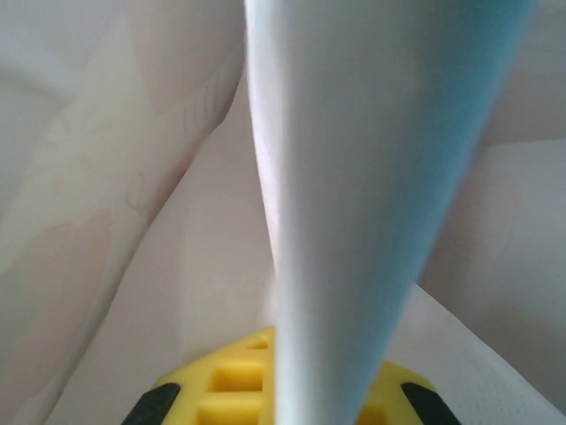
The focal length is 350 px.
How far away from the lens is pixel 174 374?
66mm

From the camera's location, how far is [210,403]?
0.06 metres

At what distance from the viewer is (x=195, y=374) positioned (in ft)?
0.21

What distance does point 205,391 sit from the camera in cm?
6.0

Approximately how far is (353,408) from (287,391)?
0.01 metres

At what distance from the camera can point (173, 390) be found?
0.06 m

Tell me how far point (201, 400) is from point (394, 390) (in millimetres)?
33

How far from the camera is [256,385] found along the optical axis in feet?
0.23

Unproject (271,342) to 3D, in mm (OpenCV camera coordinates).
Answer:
(-3, 29, 80)

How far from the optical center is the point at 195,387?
2.40 inches

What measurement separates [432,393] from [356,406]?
1.4 centimetres

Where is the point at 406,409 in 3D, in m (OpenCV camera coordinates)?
(0.019, 0.030, 0.054)

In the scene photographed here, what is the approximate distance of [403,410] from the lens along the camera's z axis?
0.177ft

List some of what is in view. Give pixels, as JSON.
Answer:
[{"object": "thin white paper sheet", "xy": [354, 177]}]
